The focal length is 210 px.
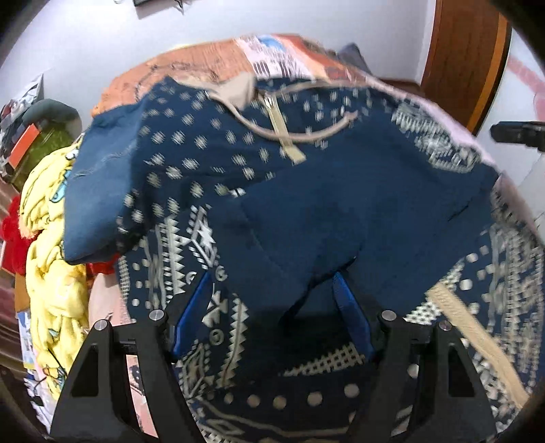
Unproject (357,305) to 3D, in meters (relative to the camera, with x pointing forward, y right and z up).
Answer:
(0.082, 0.037, -0.038)

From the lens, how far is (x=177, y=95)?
0.615 feet

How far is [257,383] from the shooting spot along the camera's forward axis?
0.308 ft

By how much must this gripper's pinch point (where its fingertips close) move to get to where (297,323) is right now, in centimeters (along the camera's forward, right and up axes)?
(-2.1, 1.5, -2.5)

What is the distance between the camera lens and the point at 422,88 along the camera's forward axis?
1.382 meters

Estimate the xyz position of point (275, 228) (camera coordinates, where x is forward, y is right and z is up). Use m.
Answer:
(0.137, 0.002, -0.006)

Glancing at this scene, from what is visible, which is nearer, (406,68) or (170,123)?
(170,123)

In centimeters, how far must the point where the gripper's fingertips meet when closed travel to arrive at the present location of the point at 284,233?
2.7

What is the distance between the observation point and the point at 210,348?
12.0 centimetres

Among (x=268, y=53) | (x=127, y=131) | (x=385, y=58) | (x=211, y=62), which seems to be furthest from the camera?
(x=385, y=58)

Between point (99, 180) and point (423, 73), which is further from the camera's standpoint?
point (423, 73)

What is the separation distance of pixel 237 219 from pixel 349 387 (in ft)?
0.423

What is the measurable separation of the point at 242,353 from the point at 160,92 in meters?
0.280

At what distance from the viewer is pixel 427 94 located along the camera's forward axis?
1356 mm

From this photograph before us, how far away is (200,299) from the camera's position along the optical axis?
93mm

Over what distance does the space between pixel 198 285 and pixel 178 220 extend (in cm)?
8.2

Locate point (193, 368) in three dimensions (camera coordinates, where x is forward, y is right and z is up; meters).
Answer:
(0.114, -0.056, -0.107)

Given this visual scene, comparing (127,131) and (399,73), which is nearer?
(127,131)

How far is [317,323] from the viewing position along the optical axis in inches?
4.18

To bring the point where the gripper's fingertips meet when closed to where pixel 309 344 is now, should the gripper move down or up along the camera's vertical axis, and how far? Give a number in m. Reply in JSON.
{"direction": "down", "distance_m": 0.035}

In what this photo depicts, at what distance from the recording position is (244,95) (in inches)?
8.74

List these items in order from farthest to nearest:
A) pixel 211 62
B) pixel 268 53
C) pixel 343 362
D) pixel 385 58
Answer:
pixel 385 58, pixel 211 62, pixel 268 53, pixel 343 362

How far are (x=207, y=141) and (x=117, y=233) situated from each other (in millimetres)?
125

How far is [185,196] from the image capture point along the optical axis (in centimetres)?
16.4

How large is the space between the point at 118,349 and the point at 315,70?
0.582 metres

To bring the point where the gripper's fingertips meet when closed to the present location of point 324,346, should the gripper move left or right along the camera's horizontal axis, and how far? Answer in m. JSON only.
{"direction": "right", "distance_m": 0.029}

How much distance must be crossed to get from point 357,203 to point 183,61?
61.7 cm
